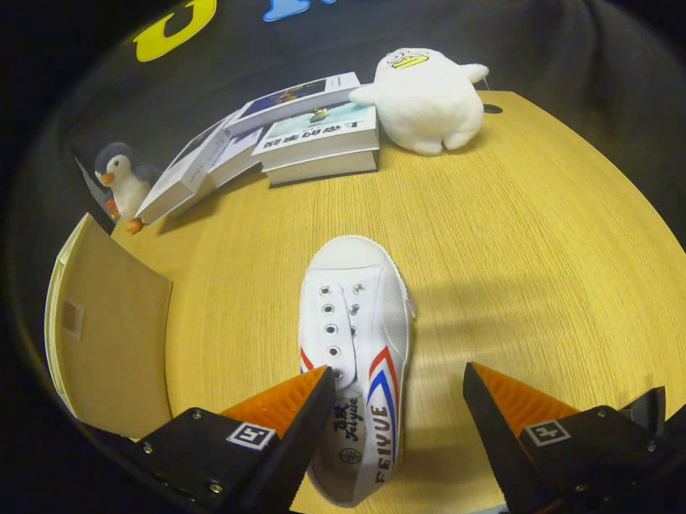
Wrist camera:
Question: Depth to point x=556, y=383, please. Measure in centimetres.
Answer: I'd say 13.5 cm.

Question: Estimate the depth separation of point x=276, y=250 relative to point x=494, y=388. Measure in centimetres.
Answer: by 21.3 cm

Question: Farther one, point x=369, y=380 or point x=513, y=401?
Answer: point x=369, y=380

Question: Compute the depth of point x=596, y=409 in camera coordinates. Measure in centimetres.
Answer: I'd say 4.7 cm.

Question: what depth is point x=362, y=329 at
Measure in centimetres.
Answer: 17.3 cm, roughly.

